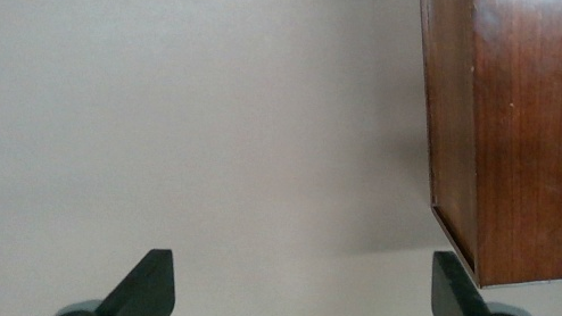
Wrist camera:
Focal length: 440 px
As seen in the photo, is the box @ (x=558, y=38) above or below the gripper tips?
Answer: The box @ (x=558, y=38) appears above the gripper tips in the photo.
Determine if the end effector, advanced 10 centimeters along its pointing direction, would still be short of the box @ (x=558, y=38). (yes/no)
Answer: yes
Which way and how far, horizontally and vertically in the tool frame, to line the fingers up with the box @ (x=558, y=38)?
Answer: Aligning the claw with the box @ (x=558, y=38) in the gripper's own frame takes 225 millimeters to the right and 106 millimeters up.
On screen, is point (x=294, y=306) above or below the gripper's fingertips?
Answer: In the picture, point (x=294, y=306) is below the gripper's fingertips.
